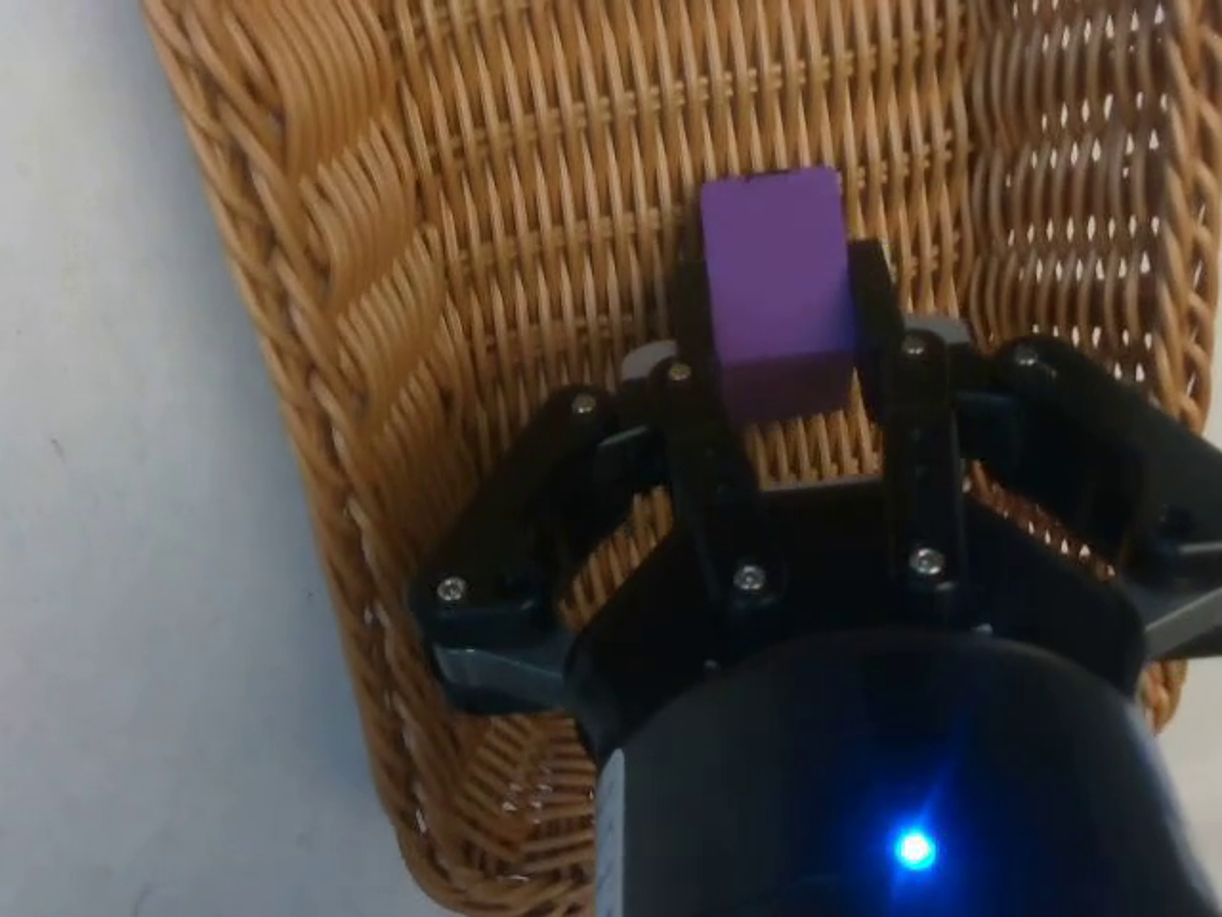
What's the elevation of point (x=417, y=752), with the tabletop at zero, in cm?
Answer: around 6.1 cm
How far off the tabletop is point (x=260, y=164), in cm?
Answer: around 6.4 cm
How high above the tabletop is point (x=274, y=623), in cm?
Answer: around 0.0 cm
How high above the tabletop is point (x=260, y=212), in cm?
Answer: around 6.0 cm
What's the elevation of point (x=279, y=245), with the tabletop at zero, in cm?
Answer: around 6.1 cm
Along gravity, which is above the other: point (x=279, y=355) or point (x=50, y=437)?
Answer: point (x=279, y=355)
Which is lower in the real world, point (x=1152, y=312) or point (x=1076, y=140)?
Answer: point (x=1076, y=140)
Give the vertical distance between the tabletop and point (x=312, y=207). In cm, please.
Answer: around 5.4 cm
